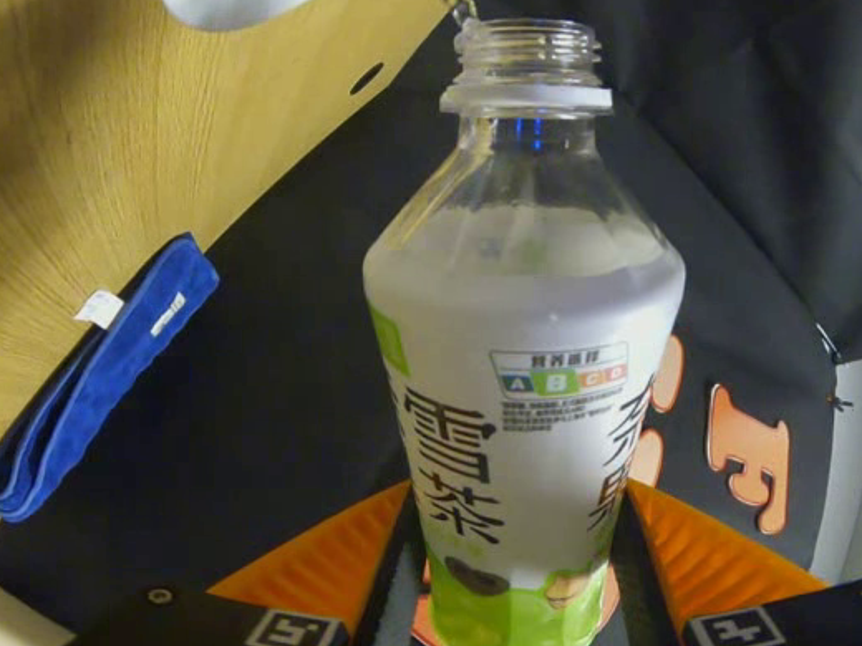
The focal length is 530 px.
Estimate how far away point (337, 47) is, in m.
0.422
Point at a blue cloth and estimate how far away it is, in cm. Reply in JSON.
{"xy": [164, 317], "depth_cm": 41.2}
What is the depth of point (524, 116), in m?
0.088
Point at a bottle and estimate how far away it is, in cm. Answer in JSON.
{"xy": [526, 267], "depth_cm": 7.8}
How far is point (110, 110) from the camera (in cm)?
19.4
